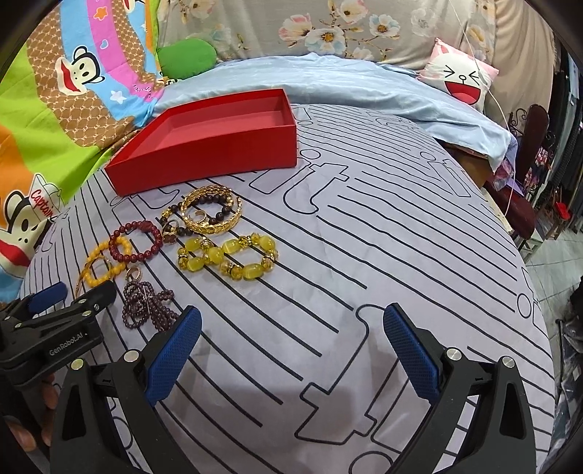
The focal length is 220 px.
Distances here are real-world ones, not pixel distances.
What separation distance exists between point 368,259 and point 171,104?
2.084 feet

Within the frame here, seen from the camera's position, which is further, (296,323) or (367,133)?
(367,133)

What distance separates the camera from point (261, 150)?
0.218 m

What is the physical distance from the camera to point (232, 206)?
202 mm

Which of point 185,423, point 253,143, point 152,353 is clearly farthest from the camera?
point 253,143

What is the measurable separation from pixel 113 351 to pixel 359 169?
294 millimetres

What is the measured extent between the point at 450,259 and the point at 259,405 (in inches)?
7.01

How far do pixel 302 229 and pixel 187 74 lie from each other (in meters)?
1.163

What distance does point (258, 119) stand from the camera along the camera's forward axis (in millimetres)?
358

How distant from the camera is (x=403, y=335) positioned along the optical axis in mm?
86

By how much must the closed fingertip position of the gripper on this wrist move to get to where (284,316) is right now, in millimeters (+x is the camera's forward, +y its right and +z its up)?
(9, -6, -8)

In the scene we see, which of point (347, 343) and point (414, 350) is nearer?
point (414, 350)

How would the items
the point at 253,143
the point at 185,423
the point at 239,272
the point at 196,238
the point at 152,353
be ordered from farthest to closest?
1. the point at 253,143
2. the point at 196,238
3. the point at 239,272
4. the point at 185,423
5. the point at 152,353

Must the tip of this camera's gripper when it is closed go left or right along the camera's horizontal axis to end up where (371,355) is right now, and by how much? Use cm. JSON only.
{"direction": "right", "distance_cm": 4.6}

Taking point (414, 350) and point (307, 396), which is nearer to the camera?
point (414, 350)

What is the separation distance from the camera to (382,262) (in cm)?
16.0

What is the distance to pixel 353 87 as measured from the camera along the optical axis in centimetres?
45.6

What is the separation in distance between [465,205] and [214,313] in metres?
0.271

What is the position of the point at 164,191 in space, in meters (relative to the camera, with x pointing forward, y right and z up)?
(0.230, -0.151, 0.063)

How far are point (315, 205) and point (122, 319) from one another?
0.634 ft

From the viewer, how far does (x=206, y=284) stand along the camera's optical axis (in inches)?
6.08

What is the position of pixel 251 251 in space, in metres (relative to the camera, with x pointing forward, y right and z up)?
(0.173, -0.031, -0.005)

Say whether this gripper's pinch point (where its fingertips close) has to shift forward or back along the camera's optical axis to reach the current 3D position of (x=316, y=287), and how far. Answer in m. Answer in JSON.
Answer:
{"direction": "forward", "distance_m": 0.019}

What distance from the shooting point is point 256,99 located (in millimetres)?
363

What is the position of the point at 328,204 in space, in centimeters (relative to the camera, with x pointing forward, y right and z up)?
(20.2, 3.3, 3.7)

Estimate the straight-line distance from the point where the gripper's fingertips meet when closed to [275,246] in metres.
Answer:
0.055

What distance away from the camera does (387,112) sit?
1.552ft
